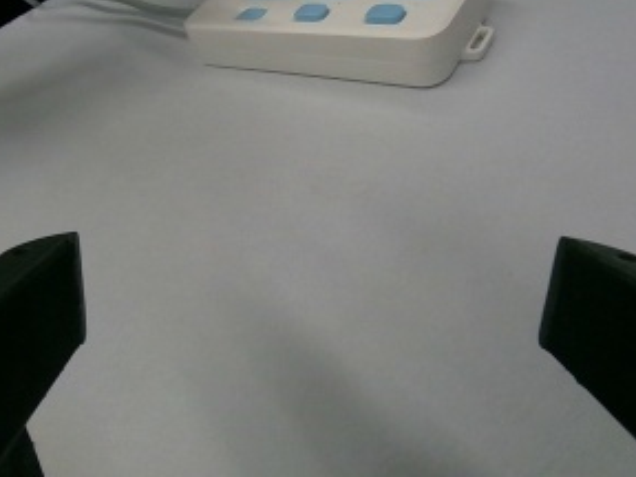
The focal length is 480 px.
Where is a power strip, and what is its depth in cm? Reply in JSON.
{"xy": [367, 20], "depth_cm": 22.8}
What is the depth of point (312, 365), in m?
0.162
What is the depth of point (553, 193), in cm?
17.2
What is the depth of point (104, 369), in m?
0.190
